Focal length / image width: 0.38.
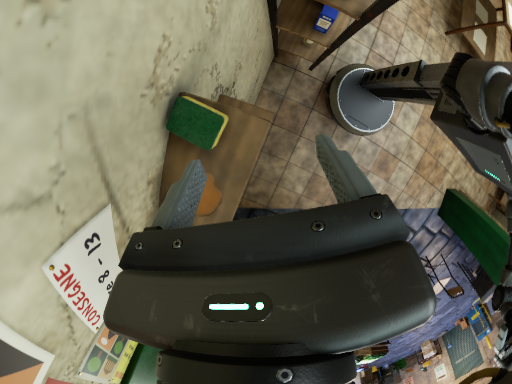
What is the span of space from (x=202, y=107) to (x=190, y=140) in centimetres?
6.1

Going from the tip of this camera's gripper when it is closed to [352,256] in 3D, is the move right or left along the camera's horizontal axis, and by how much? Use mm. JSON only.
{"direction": "right", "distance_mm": 25}

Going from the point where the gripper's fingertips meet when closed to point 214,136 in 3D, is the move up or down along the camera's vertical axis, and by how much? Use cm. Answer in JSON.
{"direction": "up", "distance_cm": 6.3}

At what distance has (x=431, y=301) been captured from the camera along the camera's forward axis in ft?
0.095

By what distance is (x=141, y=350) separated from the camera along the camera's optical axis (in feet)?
1.506

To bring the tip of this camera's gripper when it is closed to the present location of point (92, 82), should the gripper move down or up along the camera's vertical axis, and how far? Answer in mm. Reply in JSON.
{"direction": "up", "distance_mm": 79}

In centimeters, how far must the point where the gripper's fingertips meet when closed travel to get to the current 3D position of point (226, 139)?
20.5

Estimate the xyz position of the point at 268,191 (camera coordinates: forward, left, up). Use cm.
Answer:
(181.5, -11.7, 0.5)

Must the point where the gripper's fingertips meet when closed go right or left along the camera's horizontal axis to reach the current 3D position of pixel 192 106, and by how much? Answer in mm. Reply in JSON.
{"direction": "left", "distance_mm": 105}

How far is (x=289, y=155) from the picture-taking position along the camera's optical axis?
1.637 metres

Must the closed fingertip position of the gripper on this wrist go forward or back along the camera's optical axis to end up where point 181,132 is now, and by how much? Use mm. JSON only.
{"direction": "forward", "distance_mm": 155}

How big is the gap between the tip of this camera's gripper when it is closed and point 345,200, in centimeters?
8.0

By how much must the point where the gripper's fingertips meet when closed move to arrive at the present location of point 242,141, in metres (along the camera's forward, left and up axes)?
(0.184, 0.025, 0.062)

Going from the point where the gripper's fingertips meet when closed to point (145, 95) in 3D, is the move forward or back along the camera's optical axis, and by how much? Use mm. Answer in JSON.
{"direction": "forward", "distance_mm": 68}

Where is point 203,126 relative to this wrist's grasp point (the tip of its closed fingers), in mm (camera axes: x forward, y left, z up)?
(147, 87, 79)

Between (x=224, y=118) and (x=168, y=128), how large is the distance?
103 mm

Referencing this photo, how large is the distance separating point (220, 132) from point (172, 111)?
93mm

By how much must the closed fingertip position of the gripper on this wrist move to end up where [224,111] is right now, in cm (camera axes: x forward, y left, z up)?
(16.3, 5.6, 11.2)

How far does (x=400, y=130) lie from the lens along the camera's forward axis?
1.378 m

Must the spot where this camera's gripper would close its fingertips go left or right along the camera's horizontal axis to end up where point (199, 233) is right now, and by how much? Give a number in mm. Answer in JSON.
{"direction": "left", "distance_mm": 22}
